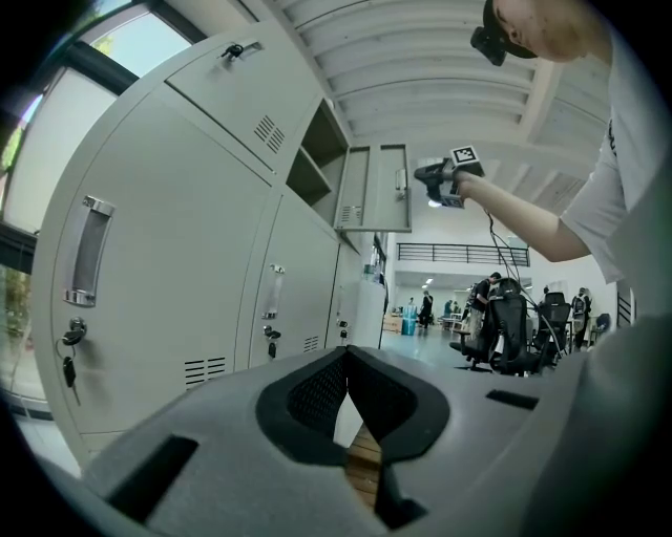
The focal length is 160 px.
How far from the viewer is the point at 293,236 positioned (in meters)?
0.347

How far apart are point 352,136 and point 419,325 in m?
5.737

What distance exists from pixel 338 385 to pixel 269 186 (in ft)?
1.073

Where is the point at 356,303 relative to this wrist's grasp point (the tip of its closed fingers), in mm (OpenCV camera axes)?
(72, 118, 653)

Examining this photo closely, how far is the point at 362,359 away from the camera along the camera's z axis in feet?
0.295

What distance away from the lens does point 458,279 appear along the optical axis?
5.030 metres

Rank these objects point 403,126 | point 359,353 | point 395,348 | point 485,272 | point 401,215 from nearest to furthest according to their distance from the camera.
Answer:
point 359,353 → point 401,215 → point 403,126 → point 395,348 → point 485,272

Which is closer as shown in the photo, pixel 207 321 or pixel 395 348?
pixel 207 321

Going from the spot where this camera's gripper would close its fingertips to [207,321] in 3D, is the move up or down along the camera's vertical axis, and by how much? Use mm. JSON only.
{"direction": "down", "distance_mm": 23}

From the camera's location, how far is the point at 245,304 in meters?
0.244

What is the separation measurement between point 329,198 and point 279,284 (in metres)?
0.428

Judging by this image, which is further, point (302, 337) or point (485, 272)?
point (485, 272)

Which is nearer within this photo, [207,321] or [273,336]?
[207,321]

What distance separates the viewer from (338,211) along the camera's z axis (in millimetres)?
548

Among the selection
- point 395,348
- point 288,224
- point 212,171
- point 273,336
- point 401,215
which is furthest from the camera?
point 395,348

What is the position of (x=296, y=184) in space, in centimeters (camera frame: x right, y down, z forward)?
(-17.2, -33.6, 57.4)

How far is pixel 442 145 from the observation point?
1.126 metres

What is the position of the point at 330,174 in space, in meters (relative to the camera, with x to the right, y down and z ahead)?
(-0.043, -0.411, 0.632)

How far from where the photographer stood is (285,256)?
0.327 m

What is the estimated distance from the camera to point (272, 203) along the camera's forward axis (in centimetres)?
28.3

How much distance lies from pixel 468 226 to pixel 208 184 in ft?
23.166

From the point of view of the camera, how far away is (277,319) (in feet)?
1.027

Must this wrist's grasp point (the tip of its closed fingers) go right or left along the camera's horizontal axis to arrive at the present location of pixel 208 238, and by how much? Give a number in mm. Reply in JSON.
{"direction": "left", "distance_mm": 192}

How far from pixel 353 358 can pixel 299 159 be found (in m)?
0.559

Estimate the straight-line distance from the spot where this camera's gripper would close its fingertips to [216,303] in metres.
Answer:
0.210

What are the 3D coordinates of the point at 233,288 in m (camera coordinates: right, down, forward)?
(-0.169, 0.032, 0.224)

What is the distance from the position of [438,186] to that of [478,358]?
79.70 inches
